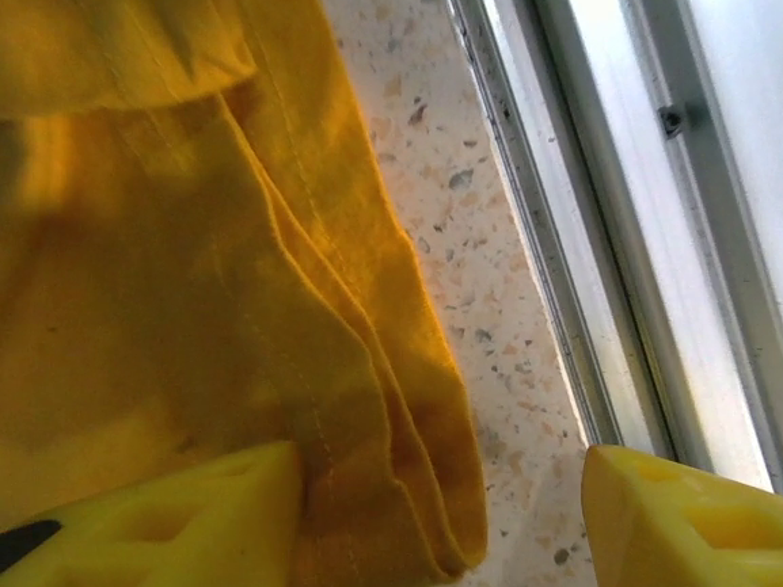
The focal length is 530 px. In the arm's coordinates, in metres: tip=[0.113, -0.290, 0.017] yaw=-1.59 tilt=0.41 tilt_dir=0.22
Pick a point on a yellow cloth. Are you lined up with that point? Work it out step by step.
Yellow cloth: pixel (212, 294)
Spot straight below the gripper: (441, 473)
Gap right in the picture ≈ -0.042 m
Gap up in the picture ≈ 0.031 m
Picture right, in the arm's axes = (cos(yaw), sin(yaw)) = (cos(-1.59), sin(-1.59)) = (-0.019, -1.000)
Picture up, in the arm's axes = (-sin(yaw), cos(yaw)) = (1.000, -0.019)
Move = gap right × picture right + gap up × picture up = -0.042 × (-0.019, -1.000) + 0.031 × (1.000, -0.019) = (0.032, 0.041) m
Target = tip + move = (0.113, -0.290) + (0.032, 0.041) = (0.145, -0.249) m
Distance to move = √(0.032² + 0.041²) = 0.052 m
Lined up (within 0.02 m)? 0.052 ≥ 0.02, so no
